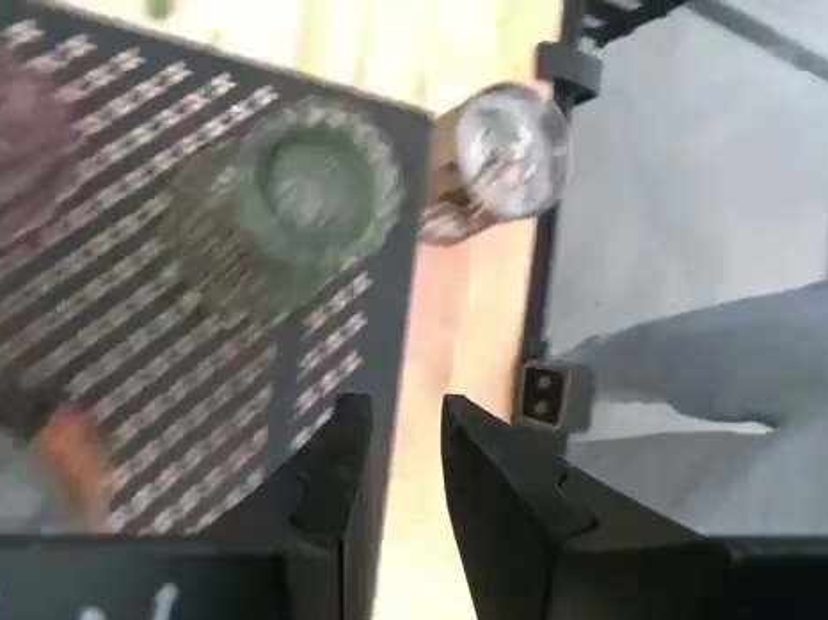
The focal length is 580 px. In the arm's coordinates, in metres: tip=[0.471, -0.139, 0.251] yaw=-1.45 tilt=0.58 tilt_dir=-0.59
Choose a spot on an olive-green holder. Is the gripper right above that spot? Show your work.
Olive-green holder: pixel (301, 178)
Going straight down, the gripper lands at: (263, 397)
Gap right in the picture ≈ -0.012 m (as if seen from straight overhead; perspective puts the point's pixel right of the landing spot)
Gap up in the picture ≈ 0.057 m
Picture right, in the arm's axes = (cos(yaw), sin(yaw)) = (cos(-1.45), sin(-1.45)) = (0.121, -0.993)
Picture up, in the arm's axes = (-sin(yaw), cos(yaw)) = (0.993, 0.121)
Move = gap right × picture right + gap up × picture up = -0.012 × (0.121, -0.993) + 0.057 × (0.993, 0.121) = (0.055, 0.019) m
Goal = tip + move = (0.471, -0.139) + (0.055, 0.019) = (0.526, -0.120) m
Length of the move = √(0.055² + 0.019²) = 0.058 m
Lined up (within 0.02 m)? 0.058 ≥ 0.02, so no
